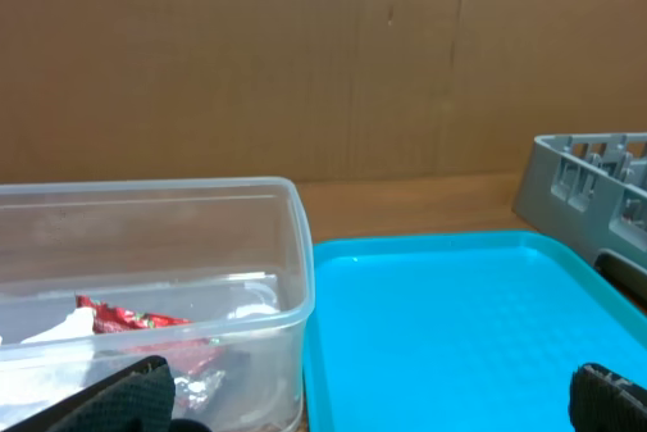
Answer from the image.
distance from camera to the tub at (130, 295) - 36.7 cm
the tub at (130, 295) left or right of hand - Left
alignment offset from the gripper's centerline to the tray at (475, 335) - Right 8.7 cm, then down 16.2 cm
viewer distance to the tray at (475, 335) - 35.4 cm
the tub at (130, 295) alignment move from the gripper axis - Left 21.7 cm, then down 14.0 cm
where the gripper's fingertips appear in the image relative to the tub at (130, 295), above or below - Below
